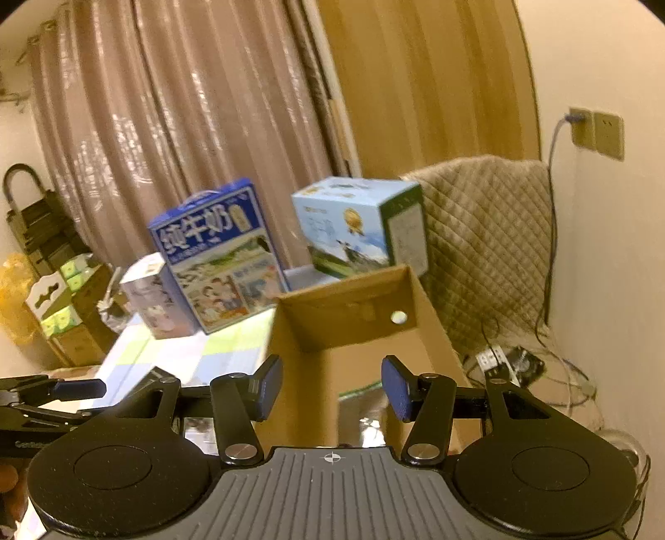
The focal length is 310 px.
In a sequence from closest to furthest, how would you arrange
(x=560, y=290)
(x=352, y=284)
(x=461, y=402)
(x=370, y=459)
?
(x=370, y=459) → (x=461, y=402) → (x=352, y=284) → (x=560, y=290)

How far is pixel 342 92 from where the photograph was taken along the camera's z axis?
1.941 feet

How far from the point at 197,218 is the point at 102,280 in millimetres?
1145

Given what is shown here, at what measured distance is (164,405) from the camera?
7.1 cm

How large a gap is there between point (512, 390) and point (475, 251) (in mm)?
721

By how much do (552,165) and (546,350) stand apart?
20.26 inches

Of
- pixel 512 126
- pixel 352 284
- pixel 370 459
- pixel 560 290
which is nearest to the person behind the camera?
pixel 370 459

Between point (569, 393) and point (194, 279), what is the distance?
37.15 inches

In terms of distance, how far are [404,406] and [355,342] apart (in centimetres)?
43.7

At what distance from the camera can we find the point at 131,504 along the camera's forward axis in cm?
3.5

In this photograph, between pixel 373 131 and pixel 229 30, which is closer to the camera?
pixel 373 131

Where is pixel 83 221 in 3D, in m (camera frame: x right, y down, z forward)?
(-1.647, -0.447, 1.569)

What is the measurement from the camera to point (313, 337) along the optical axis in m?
0.525

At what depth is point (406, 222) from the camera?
549mm

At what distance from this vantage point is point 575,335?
65.6cm

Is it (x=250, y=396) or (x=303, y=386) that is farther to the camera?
(x=303, y=386)

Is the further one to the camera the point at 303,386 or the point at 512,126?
the point at 512,126

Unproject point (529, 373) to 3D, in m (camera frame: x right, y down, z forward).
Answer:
(0.518, 0.222, 0.671)

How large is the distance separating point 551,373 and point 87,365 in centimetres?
186.9

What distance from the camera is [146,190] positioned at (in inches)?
58.37

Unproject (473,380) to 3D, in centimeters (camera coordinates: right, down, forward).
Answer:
(37.2, 24.1, 72.8)

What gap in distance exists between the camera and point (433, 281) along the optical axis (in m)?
0.740

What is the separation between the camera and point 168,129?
50.87 inches
